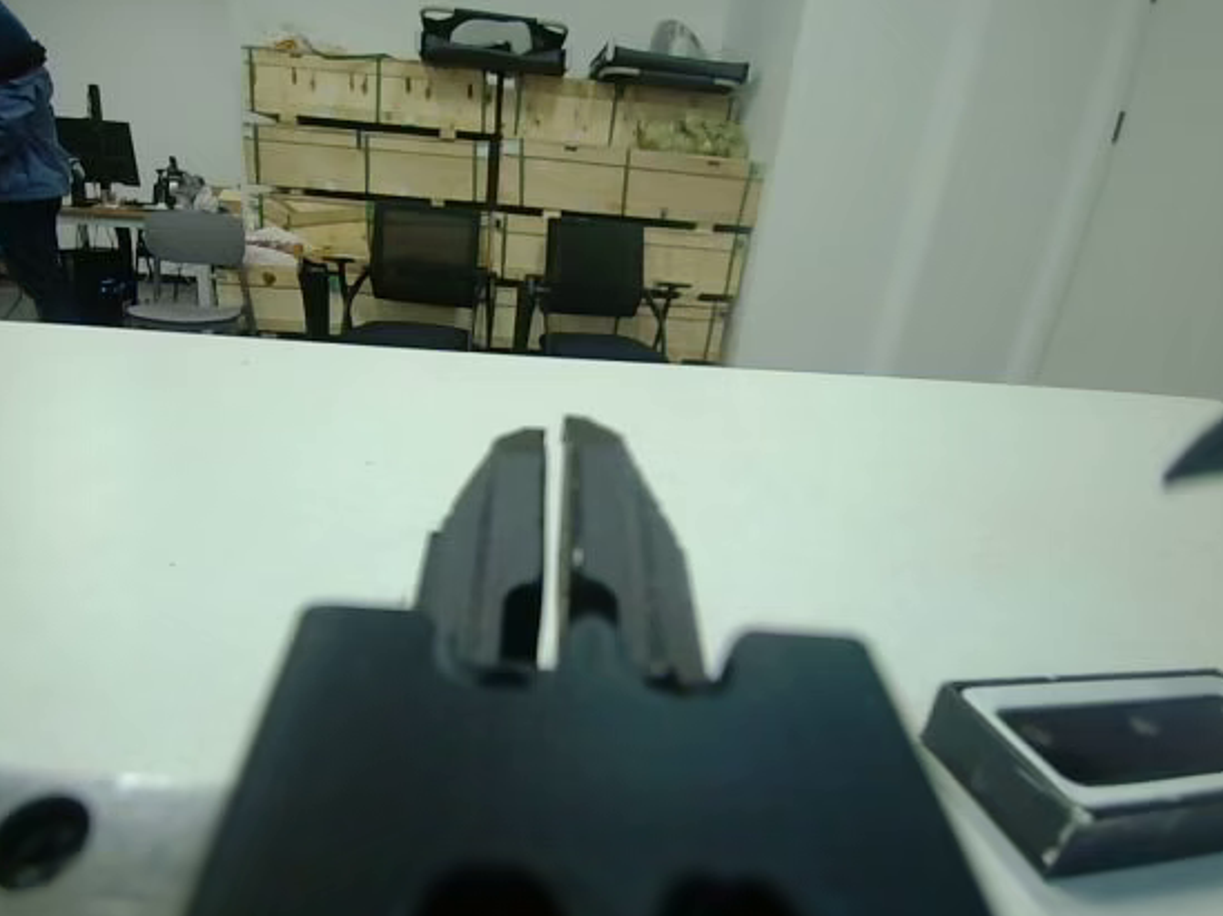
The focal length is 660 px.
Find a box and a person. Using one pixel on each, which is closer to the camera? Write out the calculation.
Box: at (1025, 792), depth ≈ 18.9 cm
Person: at (1, 141), depth ≈ 210.8 cm
Compare the depths: 18.9 < 210.8
Closer: box
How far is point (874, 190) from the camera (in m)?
2.86
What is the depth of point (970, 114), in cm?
270.0
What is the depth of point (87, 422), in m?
0.44
